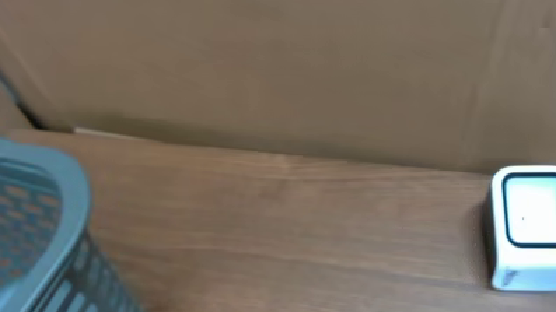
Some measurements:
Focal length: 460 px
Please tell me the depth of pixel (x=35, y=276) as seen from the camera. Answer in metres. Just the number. 0.285
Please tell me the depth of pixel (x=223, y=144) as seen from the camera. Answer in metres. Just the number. 0.737
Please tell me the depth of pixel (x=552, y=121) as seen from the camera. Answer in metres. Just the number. 0.517
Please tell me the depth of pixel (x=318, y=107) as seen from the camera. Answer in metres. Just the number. 0.611
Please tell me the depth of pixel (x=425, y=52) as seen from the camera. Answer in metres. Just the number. 0.498
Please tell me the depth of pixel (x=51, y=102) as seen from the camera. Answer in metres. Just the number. 0.804
